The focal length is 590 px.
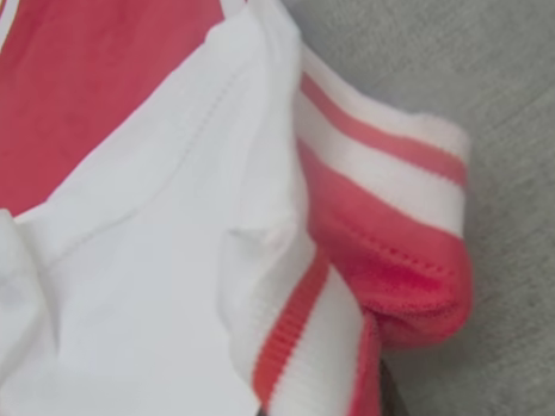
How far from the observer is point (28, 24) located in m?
0.239

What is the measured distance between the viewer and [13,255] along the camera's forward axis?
0.170 meters

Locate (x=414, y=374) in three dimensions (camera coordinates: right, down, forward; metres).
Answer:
(0.024, 0.030, 0.101)

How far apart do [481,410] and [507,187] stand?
41 mm

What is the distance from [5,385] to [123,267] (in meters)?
0.047

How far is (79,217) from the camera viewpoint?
17.1 centimetres

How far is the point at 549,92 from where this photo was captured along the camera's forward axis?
0.109 meters

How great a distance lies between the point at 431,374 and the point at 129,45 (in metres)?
0.159

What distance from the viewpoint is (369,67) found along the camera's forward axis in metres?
0.140

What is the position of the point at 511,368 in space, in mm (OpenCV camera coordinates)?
(38, 26, 91)

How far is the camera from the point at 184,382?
121 millimetres

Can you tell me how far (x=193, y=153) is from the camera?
15.2 centimetres

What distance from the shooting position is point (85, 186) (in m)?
0.172

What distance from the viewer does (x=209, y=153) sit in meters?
0.148

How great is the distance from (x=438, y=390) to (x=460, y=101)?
0.191ft

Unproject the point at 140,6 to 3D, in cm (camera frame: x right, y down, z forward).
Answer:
(-4.6, -6.6, 21.6)
